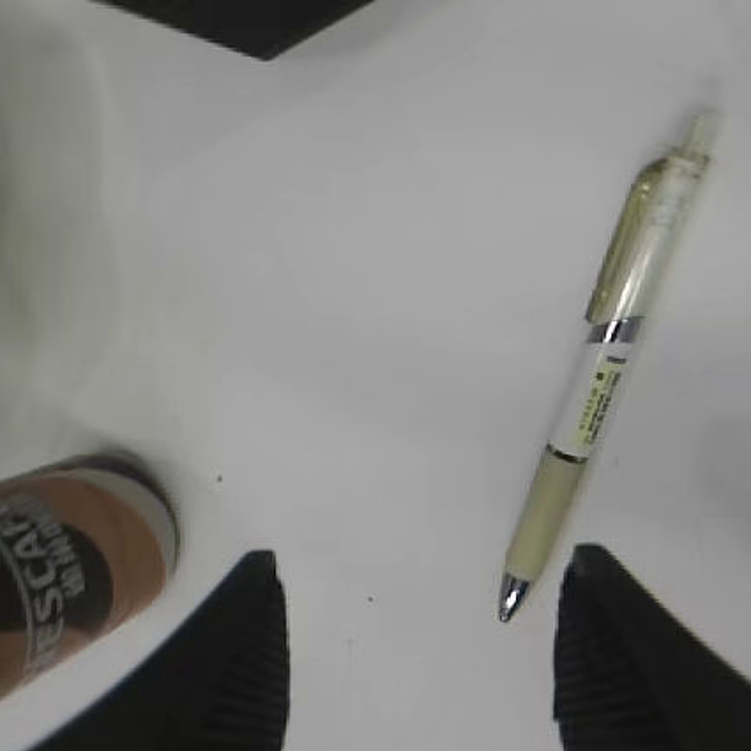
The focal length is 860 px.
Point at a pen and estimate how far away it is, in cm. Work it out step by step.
Position in the image: (605, 361)
Edges: (498, 605), (693, 119)
Size in pixels = sqrt((693 - 498)^2 + (605 - 119)^2) = 524 px
Actual size: about 14.2 cm
Depth = focal length * actual size / size in pixels = 860 * 14.2 / 524 = 23.3 cm
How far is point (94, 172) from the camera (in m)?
0.29
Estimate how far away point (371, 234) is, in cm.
25.6
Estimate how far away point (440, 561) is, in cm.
26.4
